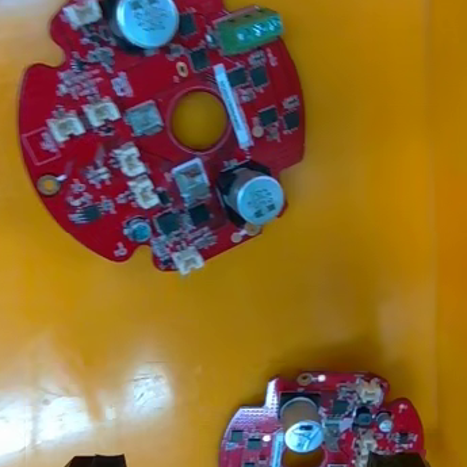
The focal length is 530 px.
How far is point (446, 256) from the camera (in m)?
0.213
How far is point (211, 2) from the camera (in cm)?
16.0
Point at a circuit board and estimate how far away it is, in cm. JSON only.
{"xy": [102, 144], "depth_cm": 15.9}
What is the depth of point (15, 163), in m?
0.168
